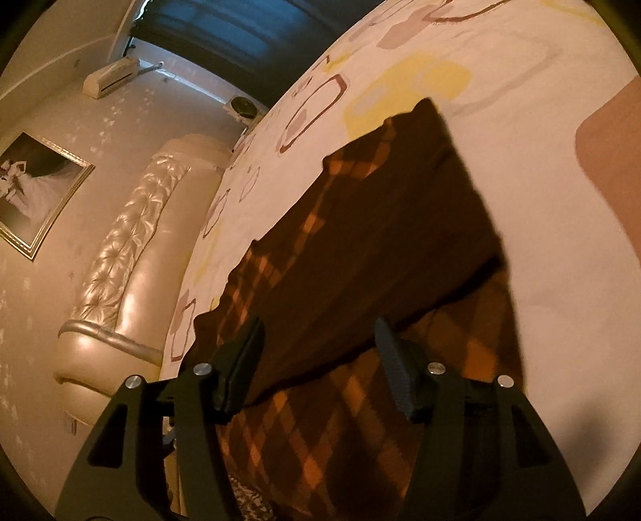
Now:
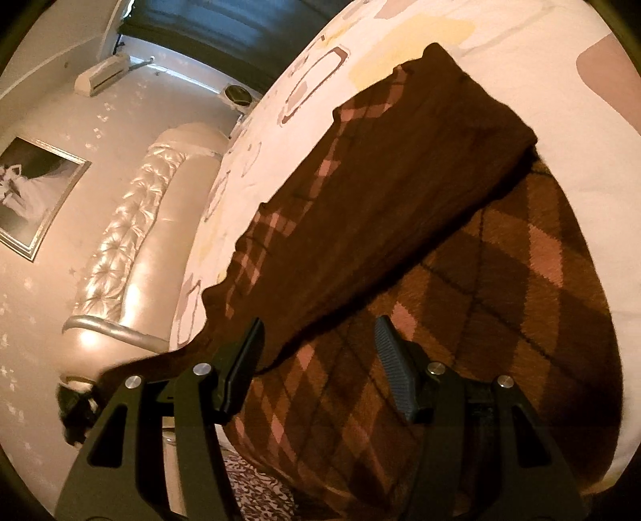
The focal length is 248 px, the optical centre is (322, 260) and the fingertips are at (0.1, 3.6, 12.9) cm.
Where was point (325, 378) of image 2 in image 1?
[294, 422]
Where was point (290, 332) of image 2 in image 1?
[269, 379]
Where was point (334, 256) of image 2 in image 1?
[315, 317]
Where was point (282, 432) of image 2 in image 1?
[259, 458]
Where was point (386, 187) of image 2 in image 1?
[359, 266]
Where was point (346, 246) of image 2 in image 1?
[325, 311]
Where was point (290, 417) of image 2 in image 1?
[265, 447]
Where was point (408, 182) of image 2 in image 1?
[378, 267]
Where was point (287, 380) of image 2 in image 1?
[264, 418]
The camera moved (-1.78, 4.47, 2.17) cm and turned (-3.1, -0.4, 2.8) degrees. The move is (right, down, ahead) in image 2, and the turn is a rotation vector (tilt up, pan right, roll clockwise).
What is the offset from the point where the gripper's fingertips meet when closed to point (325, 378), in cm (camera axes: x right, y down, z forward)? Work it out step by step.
Same point in image 1: (294, 422)
Lens distortion: too large to triangulate
Depth: about 15.7 cm
Right of the camera: about 0.3 cm
Down from the camera: about 8.1 cm
Offset = (right, down, depth) - fingertips = (0.3, 8.1, 15.7) - (0.1, 3.6, 12.9) = (0.2, 4.5, 2.8) cm
If I closed now, would that point be between the fingertips? no
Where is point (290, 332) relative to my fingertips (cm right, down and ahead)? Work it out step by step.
Same point in image 1: (269, 379)
Lens distortion: too large to triangulate
Depth: about 20.3 cm
Right of the camera: about -2.7 cm
Down from the camera: about 6.1 cm
Offset = (right, down, depth) - fingertips = (-2.7, 6.1, 20.3) - (0.1, 3.6, 12.9) = (-2.8, 2.5, 7.4) cm
If I closed now, would that point be between the fingertips? no
